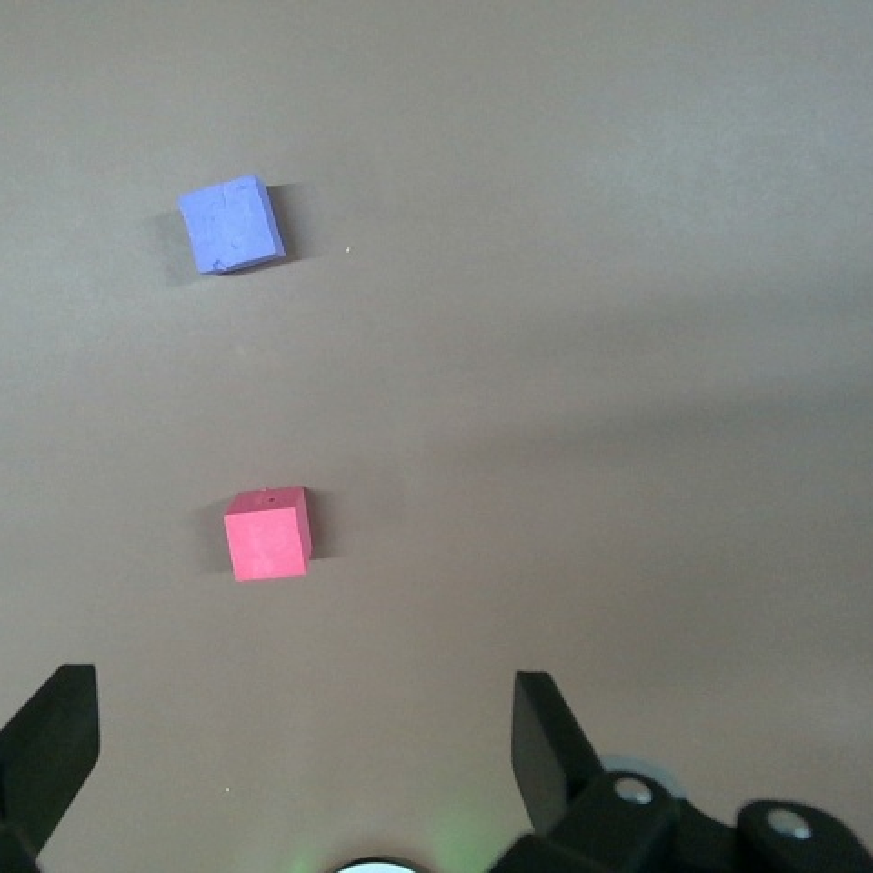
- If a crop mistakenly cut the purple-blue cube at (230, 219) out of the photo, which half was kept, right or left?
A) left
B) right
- B) right
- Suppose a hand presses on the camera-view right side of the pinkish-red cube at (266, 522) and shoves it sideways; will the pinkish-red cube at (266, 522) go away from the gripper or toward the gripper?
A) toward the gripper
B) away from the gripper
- B) away from the gripper
